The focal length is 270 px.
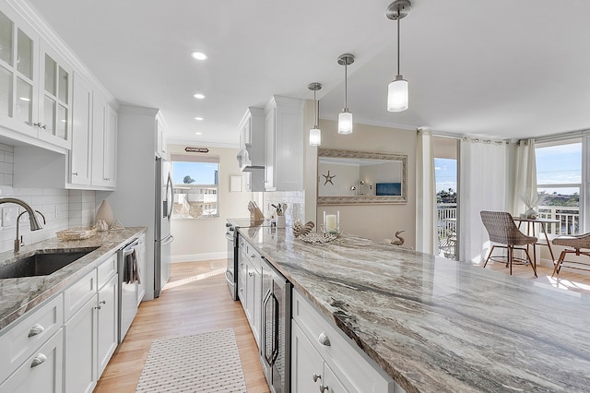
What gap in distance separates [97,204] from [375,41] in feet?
11.2

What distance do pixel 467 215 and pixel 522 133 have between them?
1.85 metres

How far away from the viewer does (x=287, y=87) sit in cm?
272

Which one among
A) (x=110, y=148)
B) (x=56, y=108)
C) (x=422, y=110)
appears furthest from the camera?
(x=422, y=110)

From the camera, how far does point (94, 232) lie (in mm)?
2514

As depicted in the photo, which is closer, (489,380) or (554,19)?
(489,380)

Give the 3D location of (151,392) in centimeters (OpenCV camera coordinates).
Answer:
(-95, 130, 177)

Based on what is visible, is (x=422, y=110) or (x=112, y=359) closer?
(x=112, y=359)

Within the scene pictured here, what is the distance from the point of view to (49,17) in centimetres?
163

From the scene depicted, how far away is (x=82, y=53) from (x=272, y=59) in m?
1.46

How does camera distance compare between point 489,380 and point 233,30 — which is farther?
point 233,30

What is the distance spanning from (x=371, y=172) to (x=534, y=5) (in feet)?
9.11

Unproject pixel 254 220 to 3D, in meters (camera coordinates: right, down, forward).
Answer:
(-0.57, 0.35, 3.80)

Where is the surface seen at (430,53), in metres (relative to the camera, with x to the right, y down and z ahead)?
(1.12, -1.19, 2.20)

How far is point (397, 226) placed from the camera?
4426 millimetres

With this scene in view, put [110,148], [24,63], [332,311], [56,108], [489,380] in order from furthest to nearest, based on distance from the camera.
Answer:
[110,148]
[56,108]
[24,63]
[332,311]
[489,380]

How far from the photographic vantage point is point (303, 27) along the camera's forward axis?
5.67 feet

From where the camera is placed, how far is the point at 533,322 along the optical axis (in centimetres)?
82

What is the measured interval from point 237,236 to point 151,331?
123 centimetres

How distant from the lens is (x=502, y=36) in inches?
77.5

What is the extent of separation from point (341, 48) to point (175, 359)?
2742mm

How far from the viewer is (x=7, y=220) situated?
1.81m

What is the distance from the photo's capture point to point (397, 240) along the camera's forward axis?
418 centimetres
